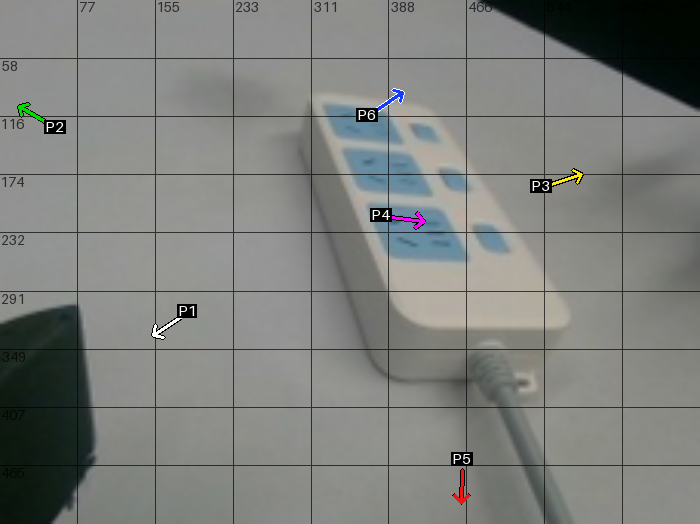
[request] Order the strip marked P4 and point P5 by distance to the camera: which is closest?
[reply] point P5
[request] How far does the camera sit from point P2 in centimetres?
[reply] about 30.2 centimeters
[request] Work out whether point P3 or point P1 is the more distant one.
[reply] point P3
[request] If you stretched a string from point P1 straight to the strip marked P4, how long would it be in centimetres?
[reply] about 11.1 centimeters
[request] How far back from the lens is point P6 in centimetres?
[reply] about 42.4 centimeters
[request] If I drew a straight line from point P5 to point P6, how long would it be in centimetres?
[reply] about 29.7 centimeters
